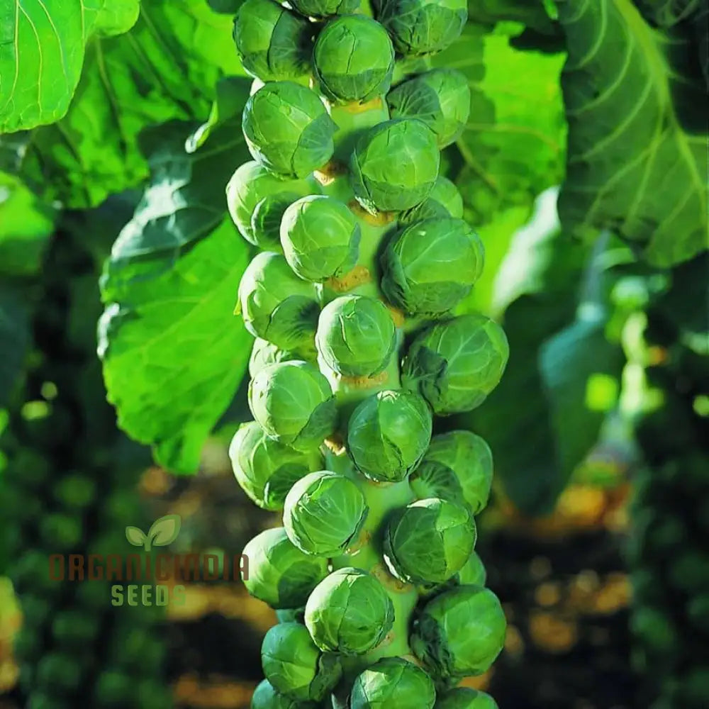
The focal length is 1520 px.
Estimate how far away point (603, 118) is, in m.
0.627
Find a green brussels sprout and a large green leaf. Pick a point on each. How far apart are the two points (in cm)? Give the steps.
Green brussels sprout: at (456, 363), depth: about 50.7 cm
Large green leaf: at (178, 298), depth: about 66.6 cm
Gap in the image plane: about 11.4 cm
Depth gap = 66.6 - 50.7 = 15.9 cm
Total distance = sqrt(gap in the image plane^2 + depth gap^2) = sqrt(11.4^2 + 15.9^2) = 19.6 cm
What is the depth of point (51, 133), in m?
0.643
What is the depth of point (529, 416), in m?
0.960
